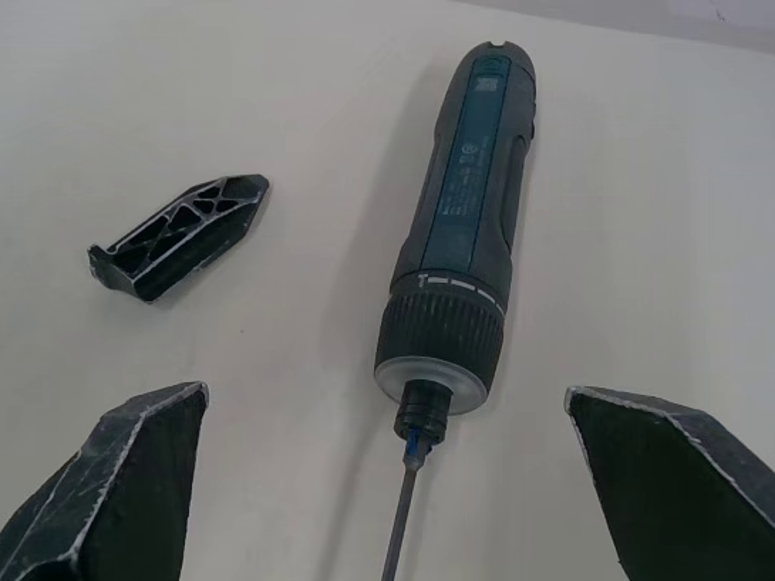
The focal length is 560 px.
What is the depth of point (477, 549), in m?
0.14
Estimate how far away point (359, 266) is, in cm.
19.2
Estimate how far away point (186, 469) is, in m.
0.09
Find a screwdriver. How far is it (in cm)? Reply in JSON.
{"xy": [441, 330], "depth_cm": 15.4}
